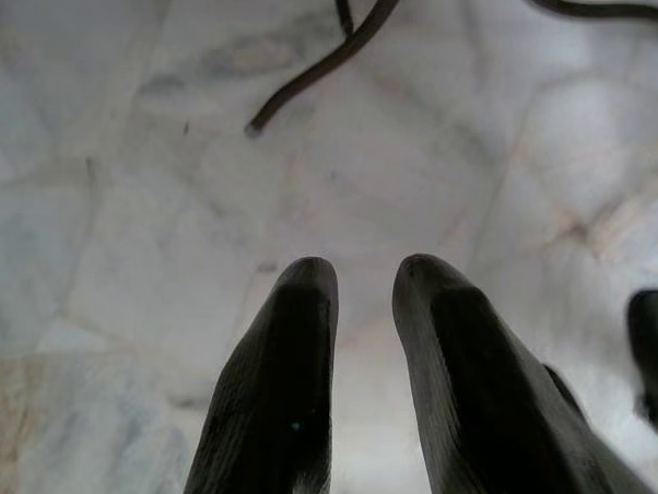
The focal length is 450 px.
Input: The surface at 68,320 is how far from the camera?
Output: Approximately 843 millimetres.
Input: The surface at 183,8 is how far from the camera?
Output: Approximately 851 millimetres.
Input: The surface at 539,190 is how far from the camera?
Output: Approximately 654 millimetres.
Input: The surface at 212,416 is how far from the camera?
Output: Approximately 67 millimetres.
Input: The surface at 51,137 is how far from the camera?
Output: Approximately 877 millimetres.
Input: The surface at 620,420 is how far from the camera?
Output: Approximately 612 millimetres.
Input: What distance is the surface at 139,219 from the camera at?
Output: Approximately 828 millimetres.
